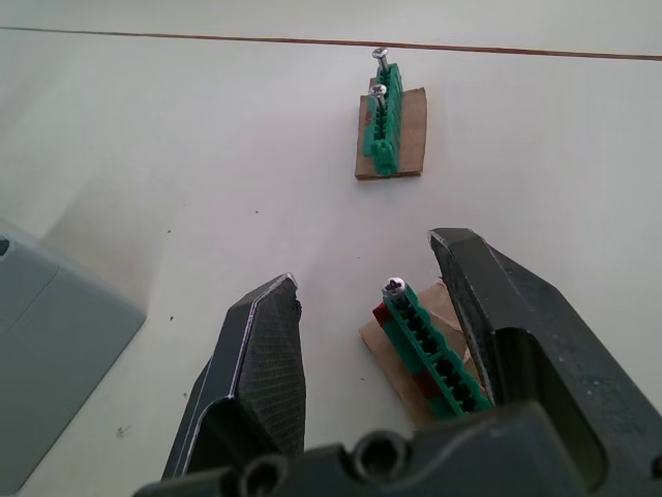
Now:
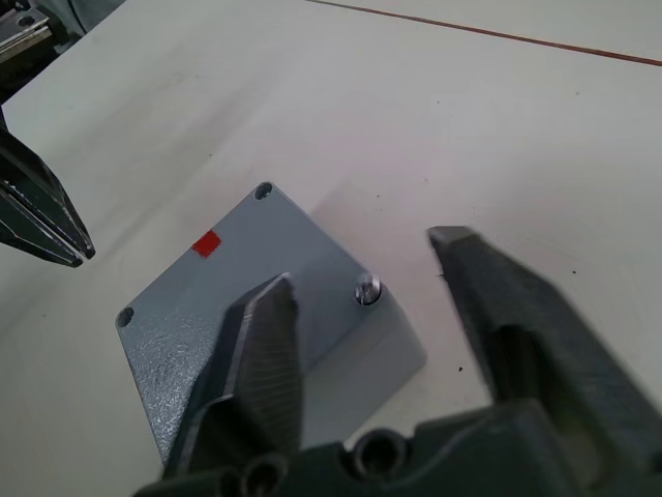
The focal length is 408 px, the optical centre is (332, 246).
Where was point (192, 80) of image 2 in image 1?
out of view
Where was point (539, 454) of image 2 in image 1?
on the gripper
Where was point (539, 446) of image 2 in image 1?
on the gripper
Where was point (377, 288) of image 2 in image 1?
moved
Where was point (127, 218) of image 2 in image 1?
out of view
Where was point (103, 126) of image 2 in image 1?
out of view
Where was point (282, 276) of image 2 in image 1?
moved
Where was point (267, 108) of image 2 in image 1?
out of view
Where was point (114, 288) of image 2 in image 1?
out of view
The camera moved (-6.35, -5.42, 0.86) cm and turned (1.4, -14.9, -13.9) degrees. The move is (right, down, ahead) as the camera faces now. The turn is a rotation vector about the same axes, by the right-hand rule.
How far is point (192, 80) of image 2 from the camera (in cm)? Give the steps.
Match in image 1: out of view, so can't triangulate
Depth by eye ≈ 32.3 cm
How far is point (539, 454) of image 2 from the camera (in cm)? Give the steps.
Match in image 1: it moves with the camera, so can't triangulate
Depth by eye ≈ 5.1 cm
